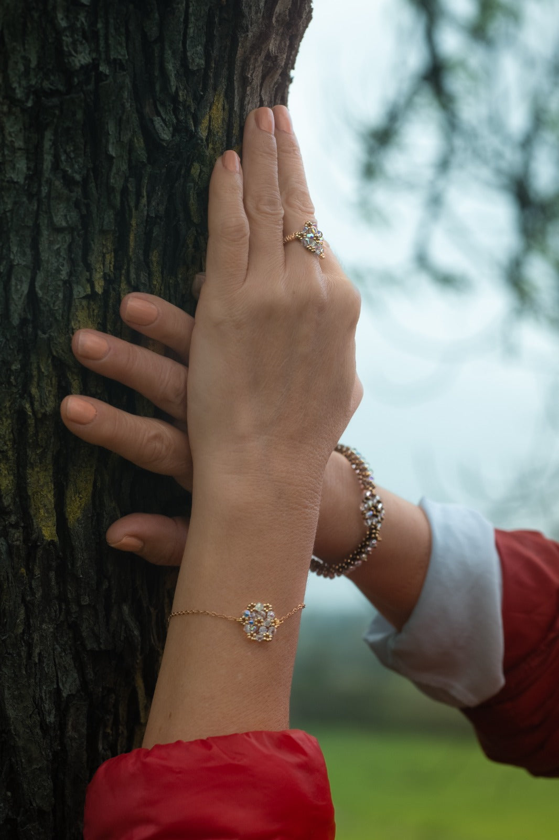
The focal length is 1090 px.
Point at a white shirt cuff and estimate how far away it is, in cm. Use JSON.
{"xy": [451, 615], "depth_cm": 57.0}
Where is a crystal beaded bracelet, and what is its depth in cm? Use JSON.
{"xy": [367, 516], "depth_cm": 53.8}
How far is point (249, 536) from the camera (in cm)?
43.2
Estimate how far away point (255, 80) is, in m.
0.485
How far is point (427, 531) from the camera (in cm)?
58.4
